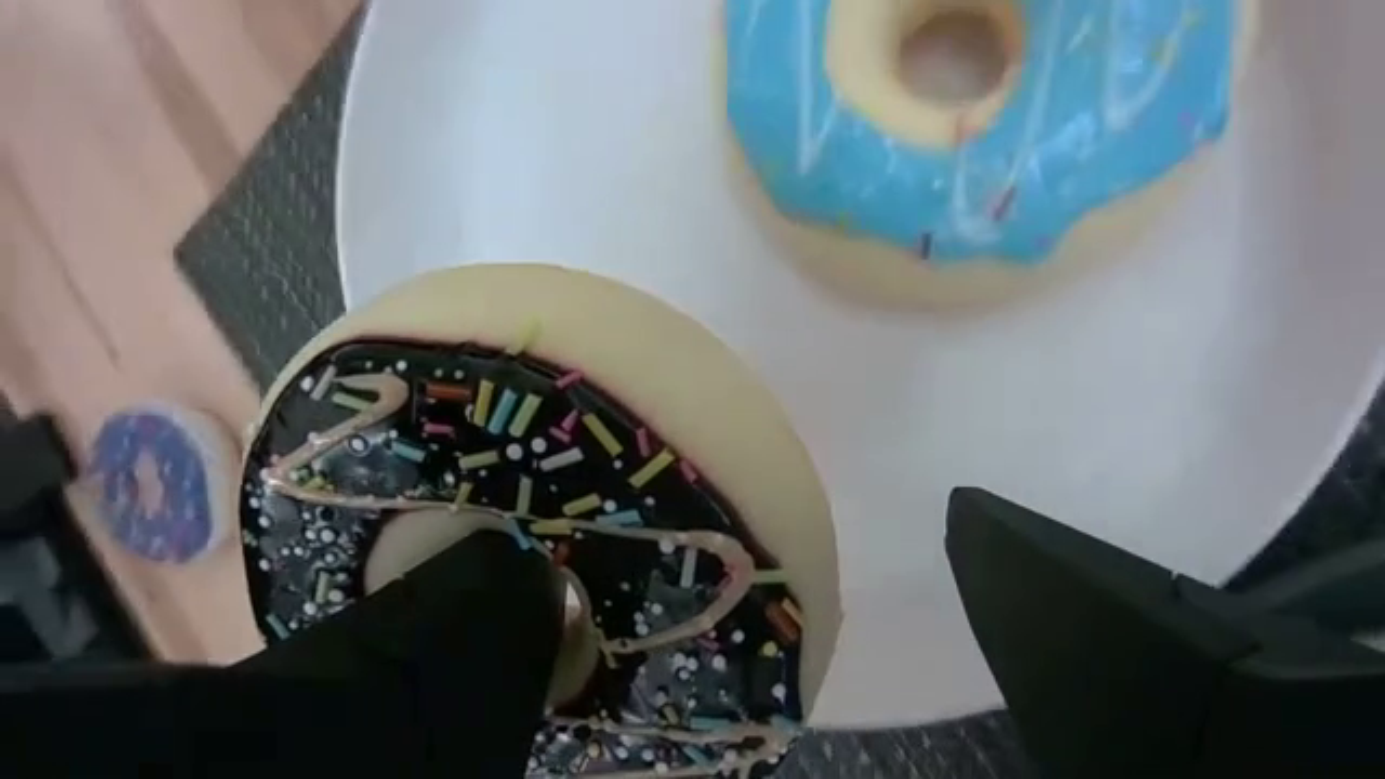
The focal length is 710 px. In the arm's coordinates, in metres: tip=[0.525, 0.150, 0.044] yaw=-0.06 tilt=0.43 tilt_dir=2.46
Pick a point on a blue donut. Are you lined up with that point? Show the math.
Blue donut: at (1117, 100)
Where the gripper would land: (763, 514)
Error right in the picture: about 0.047 m
Error up in the picture: about 0.061 m
Picture right, in the arm's axes = (cos(yaw), sin(yaw)) = (cos(-0.06), sin(-0.06)) = (0.998, -0.060)
Picture up, in the arm's axes = (-sin(yaw), cos(yaw)) = (0.060, 0.998)
Move = error right * picture right + error up * picture up = 0.047 * (0.998, -0.060) + 0.061 * (0.060, 0.998) = (0.051, 0.058) m
New position = tip + move = (0.525, 0.150) + (0.051, 0.058) = (0.576, 0.208) m
Length of the move = sqrt(0.051^2 + 0.058^2) = 0.077 m
Lined up (within 0.02 m)? 0.077 >= 0.02, so no
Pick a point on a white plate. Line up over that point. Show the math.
White plate: at (1148, 401)
Where the gripper would land: (763, 514)
Error right in the picture: about 0.059 m
Error up in the picture: about 0.016 m
Picture right, in the arm's axes = (cos(yaw), sin(yaw)) = (cos(-0.06), sin(-0.06)) = (0.998, -0.060)
Picture up, in the arm's axes = (-sin(yaw), cos(yaw)) = (0.060, 0.998)
Move = error right * picture right + error up * picture up = 0.059 * (0.998, -0.060) + 0.016 * (0.060, 0.998) = (0.060, 0.012) m
New position = tip + move = (0.525, 0.150) + (0.060, 0.012) = (0.585, 0.162) m
Length of the move = sqrt(0.060^2 + 0.012^2) = 0.061 m
Lined up before moving (within 0.02 m)? 0.061 >= 0.02, so no
